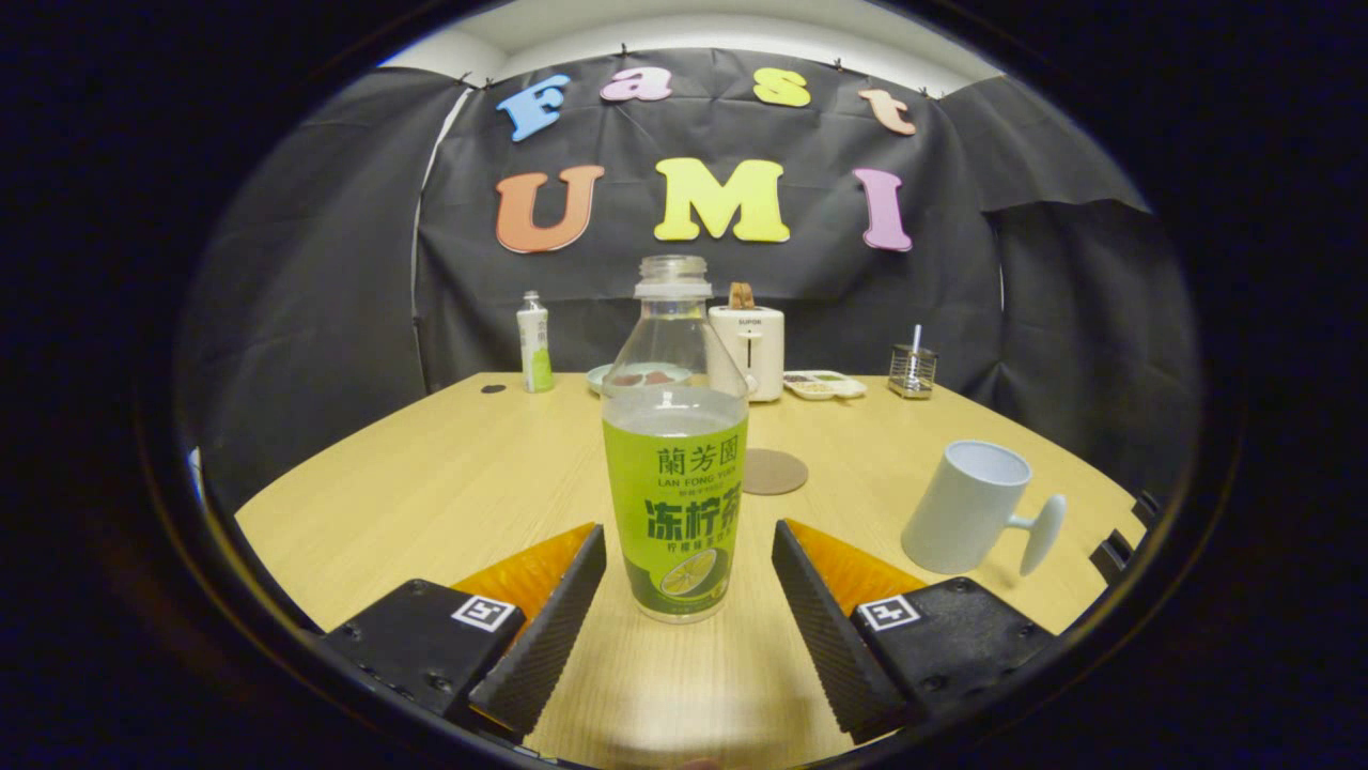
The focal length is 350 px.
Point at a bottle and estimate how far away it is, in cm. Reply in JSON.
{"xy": [677, 388], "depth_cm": 12.0}
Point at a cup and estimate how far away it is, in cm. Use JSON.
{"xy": [966, 509], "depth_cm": 15.8}
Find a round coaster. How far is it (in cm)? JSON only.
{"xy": [776, 472], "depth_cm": 33.1}
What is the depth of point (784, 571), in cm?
11.9
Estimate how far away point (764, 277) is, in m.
0.775
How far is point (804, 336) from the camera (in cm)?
81.4
